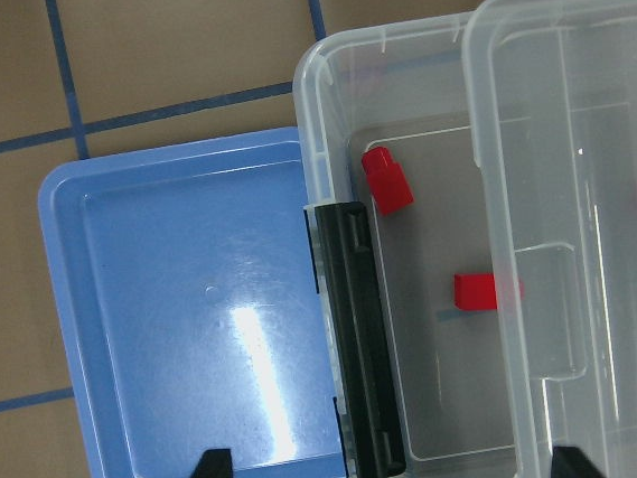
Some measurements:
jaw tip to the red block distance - 318 mm
